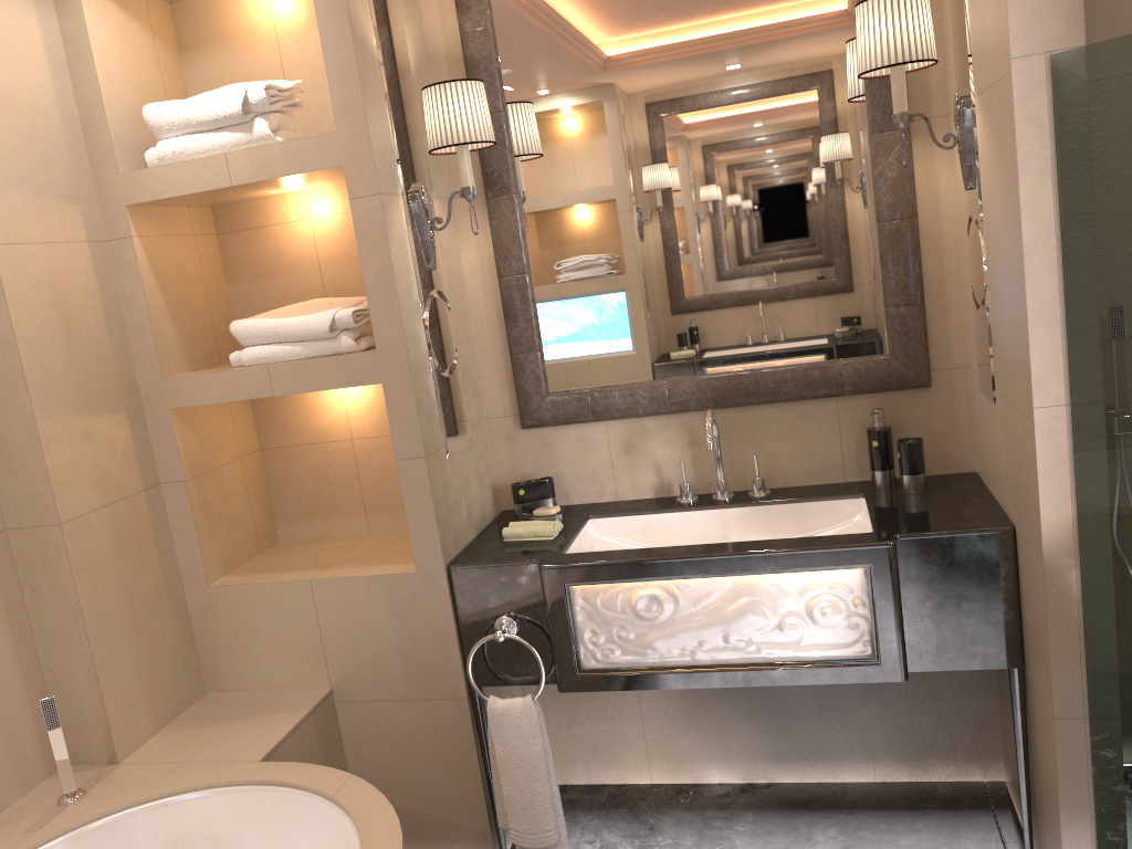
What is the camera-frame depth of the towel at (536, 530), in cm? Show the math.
Edges: (502, 531), (562, 530)
Real span across the line of sight ≈ 16.0 cm
Span in the image = √((562 − 502)² + (531 − 530)²) = 60 px
Focal length ≈ 980 px
Depth = focal length × real span ÷ span in the image = 980 × 16.0 ÷ 60 = 261.3 cm
